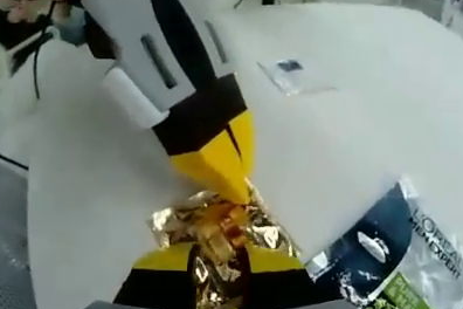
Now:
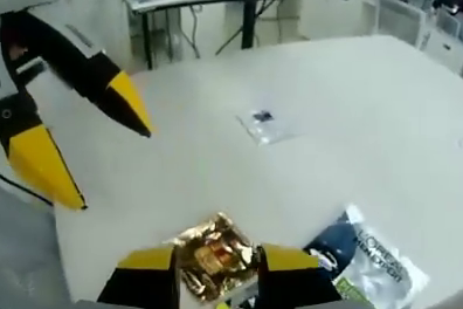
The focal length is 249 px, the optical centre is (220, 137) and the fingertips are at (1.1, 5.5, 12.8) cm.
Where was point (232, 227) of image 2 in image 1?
[252, 198]
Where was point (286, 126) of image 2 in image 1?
[316, 79]
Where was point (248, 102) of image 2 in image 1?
[271, 52]
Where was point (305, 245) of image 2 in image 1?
[353, 225]
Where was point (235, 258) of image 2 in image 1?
[254, 240]
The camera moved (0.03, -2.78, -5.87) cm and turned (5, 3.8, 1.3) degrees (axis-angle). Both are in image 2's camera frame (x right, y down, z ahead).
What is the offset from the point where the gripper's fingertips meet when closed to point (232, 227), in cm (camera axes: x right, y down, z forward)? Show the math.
In image 1: (252, 198)
Lens distortion: small
With the camera's turn undone = (252, 198) rotated by (-5, -3.8, -1.3) degrees = (238, 221)
Parallax in x = 238 - 232 = 6 px, too small to triangulate
Depth ~ 20.4 cm
Right of the camera ~ 1.0 cm
Down from the camera ~ 7.8 cm
Offset = (right, down, depth) - fingertips = (1.0, 7.8, 20.4) - (1.1, 5.5, 12.8) = (-0.1, 2.3, 7.6) cm
Between the fingers? no
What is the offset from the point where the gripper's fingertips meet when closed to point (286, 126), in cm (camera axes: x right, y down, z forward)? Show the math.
In image 1: (316, 79)
Lens distortion: too large to triangulate
Depth ~ 31.1 cm
Right of the camera ~ 8.4 cm
Down from the camera ~ -1.3 cm
Offset = (right, down, depth) - fingertips = (8.4, -1.3, 31.1) - (1.1, 5.5, 12.8) = (7.3, -6.8, 18.3) cm
Between the fingers? no
